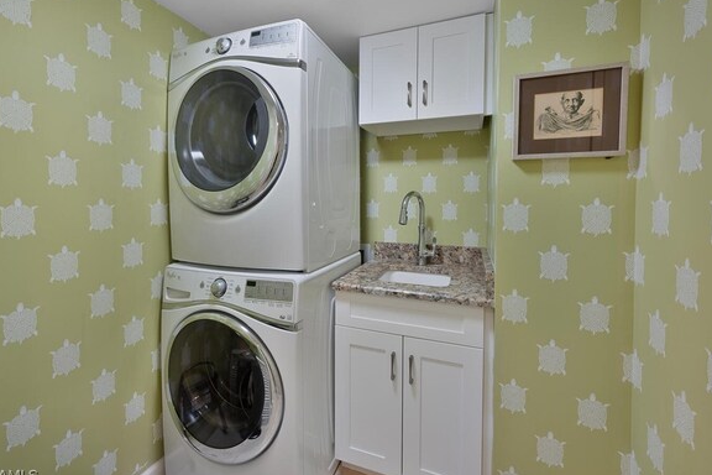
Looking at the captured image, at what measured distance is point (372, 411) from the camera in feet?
4.78

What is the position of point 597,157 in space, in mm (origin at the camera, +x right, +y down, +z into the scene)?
(808, -269, 1075)

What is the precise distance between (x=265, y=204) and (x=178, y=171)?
1.54 feet

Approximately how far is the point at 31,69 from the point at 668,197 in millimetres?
1929

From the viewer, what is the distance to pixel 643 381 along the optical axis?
1019 millimetres

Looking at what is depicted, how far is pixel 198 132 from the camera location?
1.36 meters

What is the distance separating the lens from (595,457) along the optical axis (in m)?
1.15

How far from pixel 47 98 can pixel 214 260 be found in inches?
30.8

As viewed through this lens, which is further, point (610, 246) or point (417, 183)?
point (417, 183)

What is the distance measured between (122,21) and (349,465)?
7.22ft

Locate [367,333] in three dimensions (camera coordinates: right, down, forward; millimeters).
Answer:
(50, 428, 1442)

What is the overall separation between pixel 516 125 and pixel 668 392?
0.88 m

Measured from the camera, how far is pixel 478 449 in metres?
1.29

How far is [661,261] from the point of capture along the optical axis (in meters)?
0.89

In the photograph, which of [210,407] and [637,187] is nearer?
[637,187]

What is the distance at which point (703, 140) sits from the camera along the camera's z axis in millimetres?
717

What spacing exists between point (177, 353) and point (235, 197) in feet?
2.44

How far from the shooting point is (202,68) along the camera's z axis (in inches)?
52.4

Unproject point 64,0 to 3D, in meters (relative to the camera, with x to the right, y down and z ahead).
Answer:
(-1.02, -0.83, 1.05)

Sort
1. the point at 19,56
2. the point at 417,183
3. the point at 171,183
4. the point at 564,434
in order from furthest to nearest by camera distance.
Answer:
the point at 417,183 > the point at 171,183 > the point at 564,434 > the point at 19,56

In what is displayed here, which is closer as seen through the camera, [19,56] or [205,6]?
[19,56]

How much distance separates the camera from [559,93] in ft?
3.56

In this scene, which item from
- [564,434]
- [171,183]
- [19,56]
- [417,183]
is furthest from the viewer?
[417,183]
